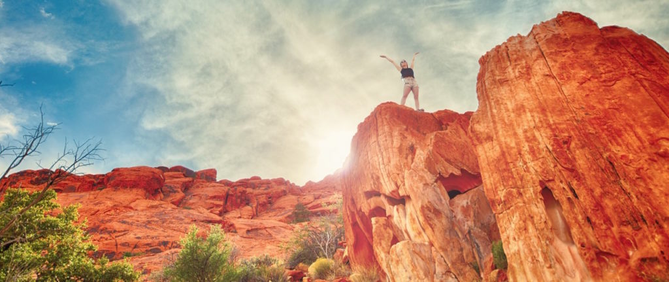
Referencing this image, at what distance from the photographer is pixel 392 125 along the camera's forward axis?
1364 cm

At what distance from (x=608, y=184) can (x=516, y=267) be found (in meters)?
2.70

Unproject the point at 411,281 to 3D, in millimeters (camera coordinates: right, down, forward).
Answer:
(2722, 4916, 9125)

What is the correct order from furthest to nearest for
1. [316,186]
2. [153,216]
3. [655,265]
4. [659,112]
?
[316,186] > [153,216] > [659,112] > [655,265]

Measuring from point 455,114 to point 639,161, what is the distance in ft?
29.7

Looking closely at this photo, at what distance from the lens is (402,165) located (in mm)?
12430

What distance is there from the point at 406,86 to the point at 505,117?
7.07 meters

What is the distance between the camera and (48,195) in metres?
12.3

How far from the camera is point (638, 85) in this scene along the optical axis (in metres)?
5.86

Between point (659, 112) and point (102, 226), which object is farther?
point (102, 226)

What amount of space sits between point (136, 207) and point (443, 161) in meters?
44.3

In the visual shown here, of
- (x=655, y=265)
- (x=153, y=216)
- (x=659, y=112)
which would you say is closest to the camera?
(x=655, y=265)

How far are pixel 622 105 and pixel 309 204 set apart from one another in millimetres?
54043

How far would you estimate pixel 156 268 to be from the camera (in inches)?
827

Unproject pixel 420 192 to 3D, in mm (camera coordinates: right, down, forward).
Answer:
(3636, 2185, 10984)

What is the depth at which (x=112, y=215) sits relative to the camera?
33.7 m

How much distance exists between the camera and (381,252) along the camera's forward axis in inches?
484

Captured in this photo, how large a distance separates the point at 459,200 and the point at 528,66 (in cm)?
557

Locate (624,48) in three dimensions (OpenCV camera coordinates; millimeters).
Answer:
(7448, -2379, 6656)

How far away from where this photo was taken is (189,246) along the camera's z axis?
45.2 feet

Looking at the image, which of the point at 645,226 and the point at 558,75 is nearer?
the point at 645,226

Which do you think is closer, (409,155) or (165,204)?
(409,155)

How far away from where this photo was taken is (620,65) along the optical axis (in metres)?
6.30
